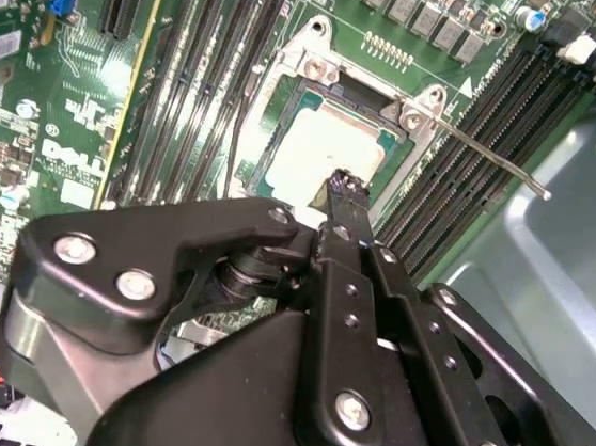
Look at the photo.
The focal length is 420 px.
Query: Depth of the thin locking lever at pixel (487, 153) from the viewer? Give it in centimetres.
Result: 18.4
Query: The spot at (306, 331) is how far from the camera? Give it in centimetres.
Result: 8.2
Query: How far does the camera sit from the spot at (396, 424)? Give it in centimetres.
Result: 7.3
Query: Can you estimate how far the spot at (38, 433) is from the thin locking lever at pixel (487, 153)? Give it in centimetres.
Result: 28.1
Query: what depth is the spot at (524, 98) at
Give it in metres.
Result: 0.172
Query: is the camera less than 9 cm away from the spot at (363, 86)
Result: No
